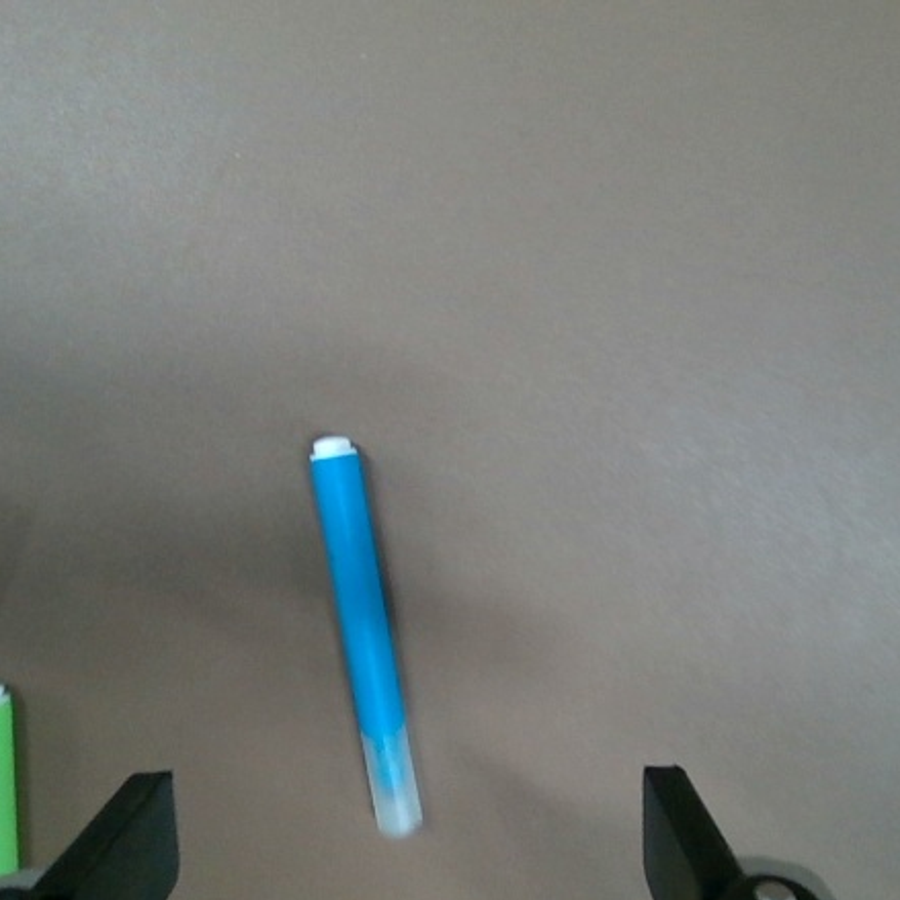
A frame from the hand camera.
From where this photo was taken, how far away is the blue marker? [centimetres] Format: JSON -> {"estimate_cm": 25.8}
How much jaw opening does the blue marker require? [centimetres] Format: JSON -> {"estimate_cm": 1.6}
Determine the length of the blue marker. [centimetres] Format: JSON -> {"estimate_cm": 13.6}
